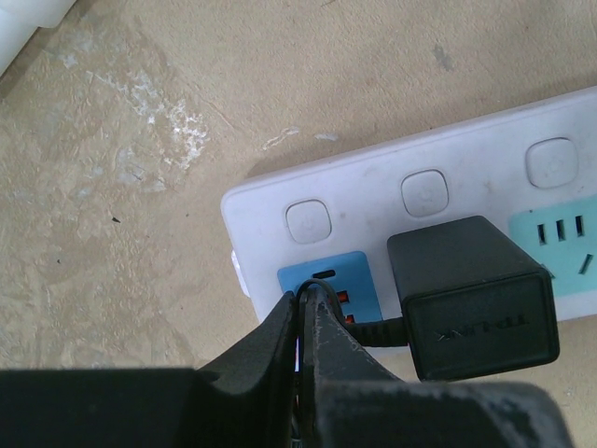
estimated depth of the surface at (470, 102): 15.1cm
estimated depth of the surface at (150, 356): 20.6cm
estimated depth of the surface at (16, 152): 18.7cm
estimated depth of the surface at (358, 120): 16.0cm
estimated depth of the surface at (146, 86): 17.0cm
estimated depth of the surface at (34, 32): 16.2cm
